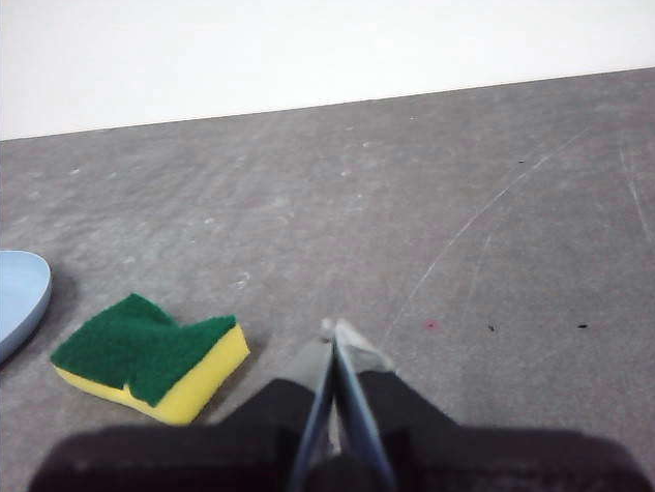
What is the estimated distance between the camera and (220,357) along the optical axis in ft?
0.93

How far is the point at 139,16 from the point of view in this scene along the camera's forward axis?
74.8 centimetres

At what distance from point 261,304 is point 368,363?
10.33 inches

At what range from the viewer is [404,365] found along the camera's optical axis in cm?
28.4

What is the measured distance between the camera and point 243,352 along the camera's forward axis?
0.995 feet

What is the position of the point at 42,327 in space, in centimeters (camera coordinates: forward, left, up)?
(37.8, 22.7, -6.5)

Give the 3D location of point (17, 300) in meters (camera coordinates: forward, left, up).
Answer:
(0.407, 0.267, -0.047)

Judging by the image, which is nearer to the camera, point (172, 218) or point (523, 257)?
point (523, 257)

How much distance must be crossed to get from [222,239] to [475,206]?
0.24 m

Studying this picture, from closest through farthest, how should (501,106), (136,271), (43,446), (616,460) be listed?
(616,460)
(43,446)
(136,271)
(501,106)

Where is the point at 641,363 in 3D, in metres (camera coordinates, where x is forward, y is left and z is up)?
(0.257, -0.174, -0.065)

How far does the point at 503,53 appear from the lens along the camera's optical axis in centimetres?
69.6

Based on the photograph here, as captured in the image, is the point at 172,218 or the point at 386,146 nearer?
the point at 172,218

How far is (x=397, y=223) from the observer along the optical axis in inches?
16.70

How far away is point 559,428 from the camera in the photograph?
0.23m

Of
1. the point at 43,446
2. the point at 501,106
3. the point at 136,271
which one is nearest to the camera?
the point at 43,446

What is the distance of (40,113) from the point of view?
0.87 metres

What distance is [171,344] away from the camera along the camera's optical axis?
0.921 ft

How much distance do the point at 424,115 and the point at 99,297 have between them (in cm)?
47.8

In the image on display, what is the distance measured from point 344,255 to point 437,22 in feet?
1.55

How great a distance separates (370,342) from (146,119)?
0.71 m

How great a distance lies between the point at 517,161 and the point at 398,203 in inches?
5.61

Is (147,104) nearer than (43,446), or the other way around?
(43,446)
